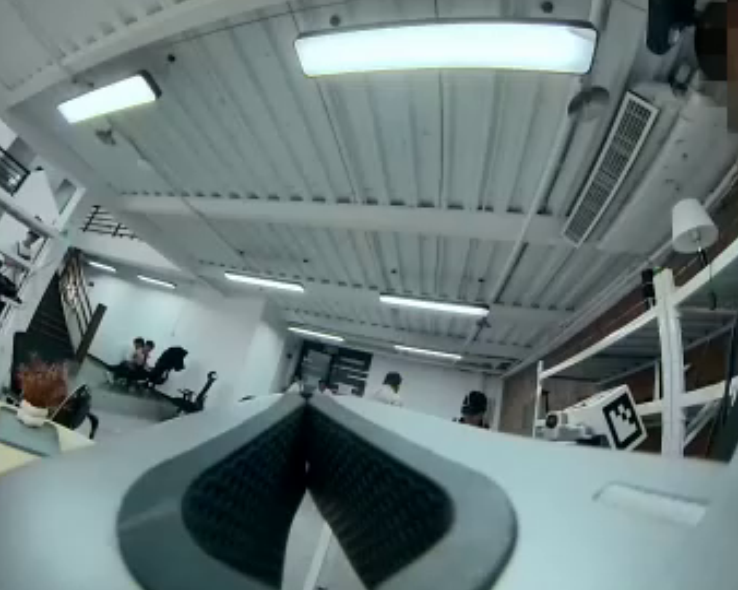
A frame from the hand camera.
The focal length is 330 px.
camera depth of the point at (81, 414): 1.48 m
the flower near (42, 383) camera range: 0.85 m
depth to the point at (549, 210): 2.50 m
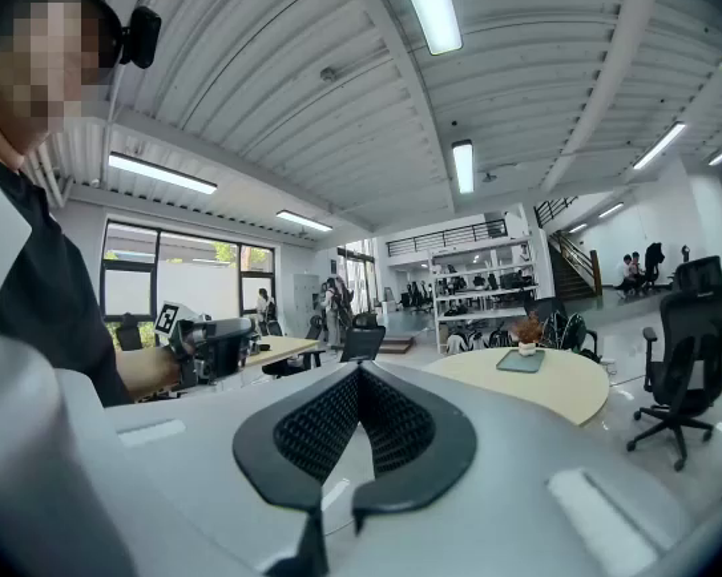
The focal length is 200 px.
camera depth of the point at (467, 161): 1.73 m
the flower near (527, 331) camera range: 1.02 m
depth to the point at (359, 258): 5.94 m
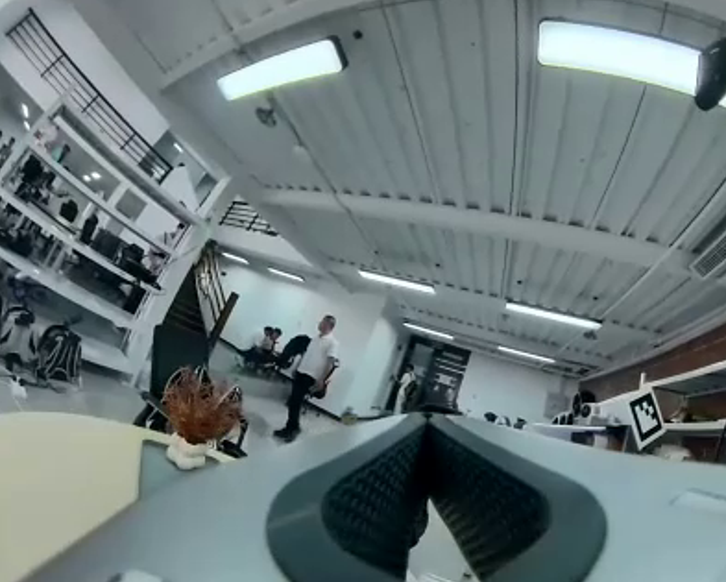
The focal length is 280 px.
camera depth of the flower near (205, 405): 0.69 m
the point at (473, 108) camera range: 1.51 m
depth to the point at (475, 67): 1.25 m
